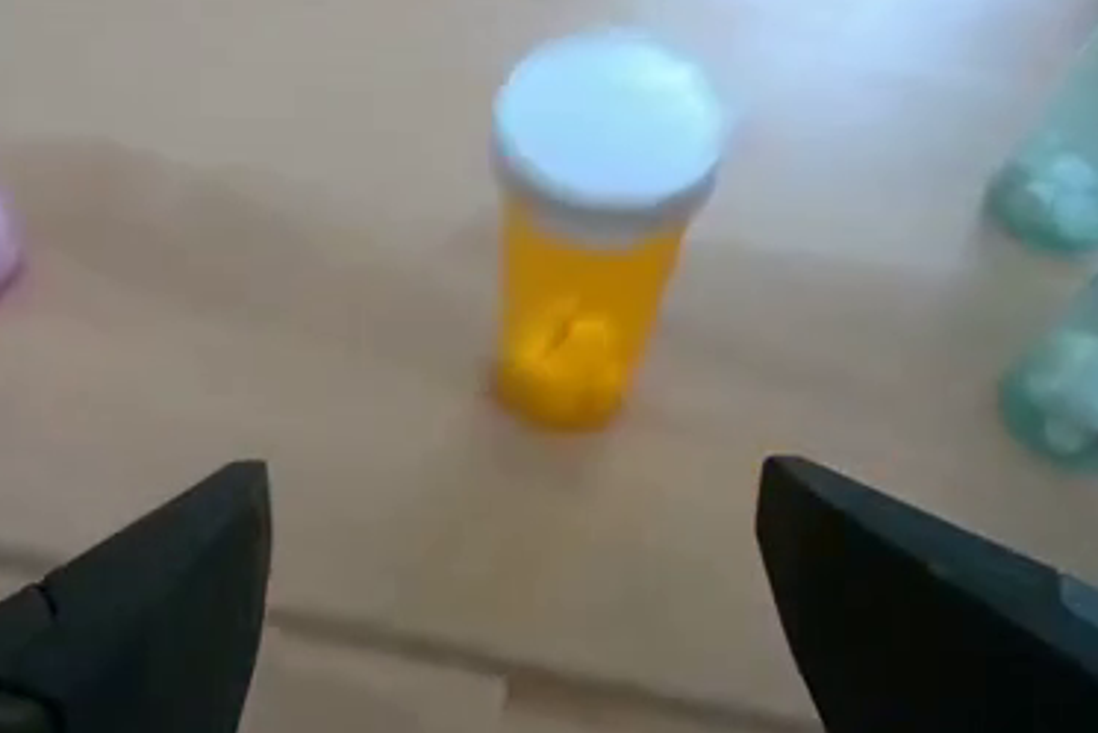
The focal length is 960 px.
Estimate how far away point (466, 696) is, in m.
0.139
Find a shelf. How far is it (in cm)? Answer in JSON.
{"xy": [219, 392], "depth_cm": 16.1}
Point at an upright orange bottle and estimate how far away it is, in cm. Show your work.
Location: (596, 225)
Edge pixels: (501, 229), (687, 229)
Span in pixels = 687 - 501 = 186 px
True span ≈ 2.2 cm
Depth = focal length × true span / span in pixels = 960 × 2.2 / 186 = 11.4 cm
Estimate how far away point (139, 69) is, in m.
0.200
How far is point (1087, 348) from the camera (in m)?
0.149
